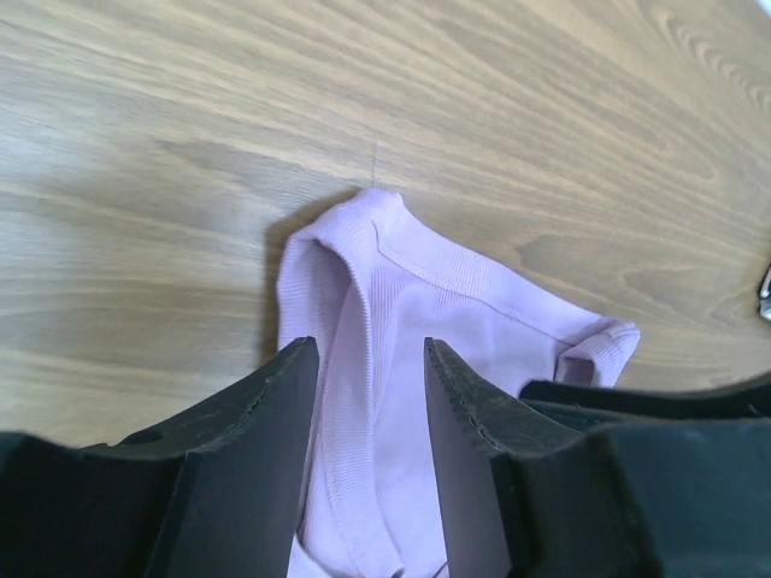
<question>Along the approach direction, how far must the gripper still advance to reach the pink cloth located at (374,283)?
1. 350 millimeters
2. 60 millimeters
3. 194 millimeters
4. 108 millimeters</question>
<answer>2</answer>
